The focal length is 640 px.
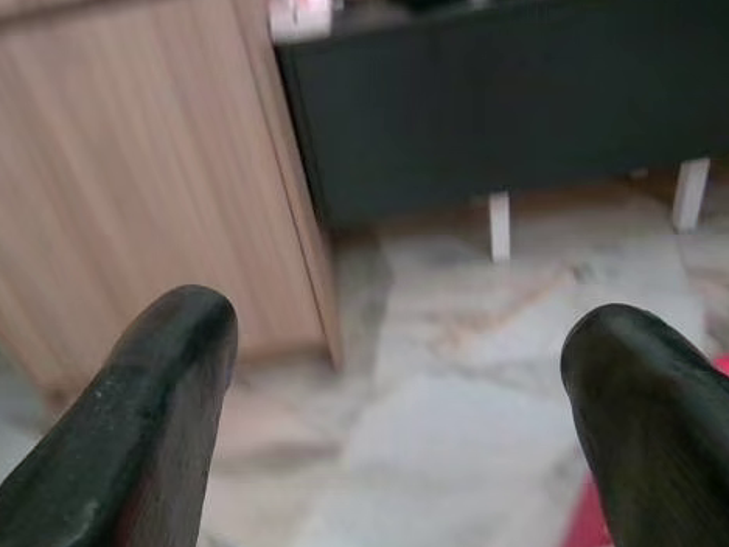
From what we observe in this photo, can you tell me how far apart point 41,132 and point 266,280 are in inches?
15.12

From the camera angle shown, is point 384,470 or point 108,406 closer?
point 108,406

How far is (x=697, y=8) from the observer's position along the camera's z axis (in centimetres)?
100.4

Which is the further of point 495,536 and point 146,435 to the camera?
point 495,536

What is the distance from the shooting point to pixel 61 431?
2.56 inches

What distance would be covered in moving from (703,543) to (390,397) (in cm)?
106.0

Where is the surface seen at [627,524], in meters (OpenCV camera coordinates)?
(0.036, 0.034, 0.085)

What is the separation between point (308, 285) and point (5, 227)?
460mm

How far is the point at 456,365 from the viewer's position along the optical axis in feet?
3.77

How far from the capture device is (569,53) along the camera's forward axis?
102.7cm

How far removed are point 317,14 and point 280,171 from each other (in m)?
0.25

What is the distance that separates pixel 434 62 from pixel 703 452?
3.314 feet

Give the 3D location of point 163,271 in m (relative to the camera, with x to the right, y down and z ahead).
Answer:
(-0.319, -0.002, 0.997)

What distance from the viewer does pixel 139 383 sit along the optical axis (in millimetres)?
71

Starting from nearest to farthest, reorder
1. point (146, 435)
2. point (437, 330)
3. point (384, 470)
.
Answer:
point (146, 435) → point (384, 470) → point (437, 330)

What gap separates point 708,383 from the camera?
7.5 cm

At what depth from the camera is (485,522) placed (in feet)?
2.94

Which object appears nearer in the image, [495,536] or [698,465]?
[698,465]

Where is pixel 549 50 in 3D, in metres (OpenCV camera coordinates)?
(0.288, -0.348, 1.021)

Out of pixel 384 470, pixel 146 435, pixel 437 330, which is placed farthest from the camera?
pixel 437 330

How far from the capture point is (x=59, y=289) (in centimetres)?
99.7

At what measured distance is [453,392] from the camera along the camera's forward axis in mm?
1102

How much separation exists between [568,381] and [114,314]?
103.1cm
